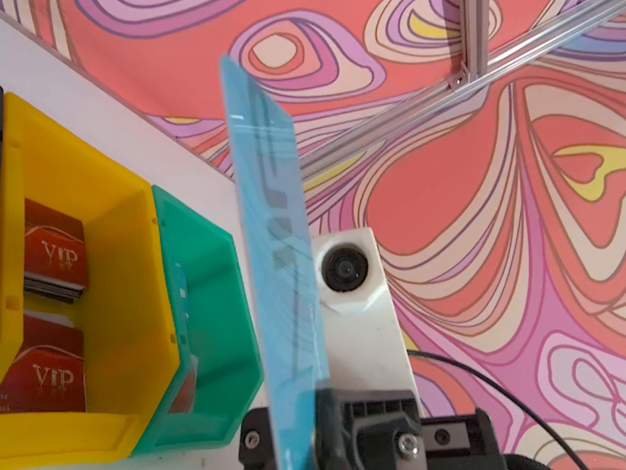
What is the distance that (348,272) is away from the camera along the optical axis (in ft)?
0.668

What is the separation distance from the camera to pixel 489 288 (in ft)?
2.297

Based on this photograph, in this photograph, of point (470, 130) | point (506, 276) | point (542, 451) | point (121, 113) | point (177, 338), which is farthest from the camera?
point (470, 130)

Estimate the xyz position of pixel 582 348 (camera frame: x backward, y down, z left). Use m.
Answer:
(-0.638, 0.151, -0.385)

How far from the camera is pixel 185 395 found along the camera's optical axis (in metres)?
0.389

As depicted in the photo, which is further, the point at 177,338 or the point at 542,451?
the point at 542,451

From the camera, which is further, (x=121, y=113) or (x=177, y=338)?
(x=121, y=113)

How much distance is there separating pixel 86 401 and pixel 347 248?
0.216 m

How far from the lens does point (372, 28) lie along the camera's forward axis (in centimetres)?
63.9

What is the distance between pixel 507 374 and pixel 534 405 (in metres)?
0.052

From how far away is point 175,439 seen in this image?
0.324 m

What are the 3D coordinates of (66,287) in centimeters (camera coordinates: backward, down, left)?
(-31.3, 3.5, 17.6)

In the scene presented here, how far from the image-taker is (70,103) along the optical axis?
16.99 inches

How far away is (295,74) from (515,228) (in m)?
0.411

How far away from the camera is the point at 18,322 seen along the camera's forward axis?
0.196 metres

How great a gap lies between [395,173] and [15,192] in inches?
25.92

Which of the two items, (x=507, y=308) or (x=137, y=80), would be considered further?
(x=507, y=308)

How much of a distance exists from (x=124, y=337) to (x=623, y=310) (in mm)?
657

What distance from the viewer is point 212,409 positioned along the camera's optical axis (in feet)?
1.298

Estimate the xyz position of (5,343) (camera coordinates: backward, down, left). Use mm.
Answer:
(-188, 43, 133)

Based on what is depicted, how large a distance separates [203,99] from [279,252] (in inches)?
22.90

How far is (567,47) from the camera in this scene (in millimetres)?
750

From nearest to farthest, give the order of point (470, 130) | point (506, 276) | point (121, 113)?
point (121, 113) < point (506, 276) < point (470, 130)
